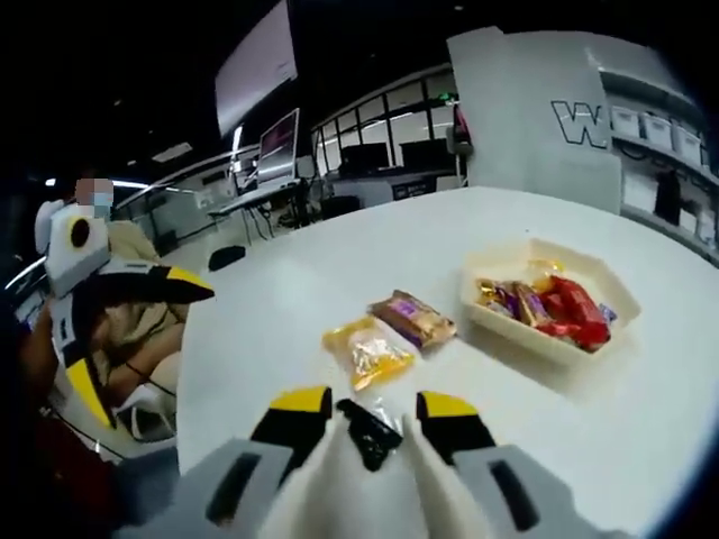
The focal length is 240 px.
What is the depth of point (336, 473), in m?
0.102
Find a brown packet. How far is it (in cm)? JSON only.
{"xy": [410, 317], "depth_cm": 19.8}
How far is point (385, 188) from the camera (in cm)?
208.6
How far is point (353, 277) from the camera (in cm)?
31.6
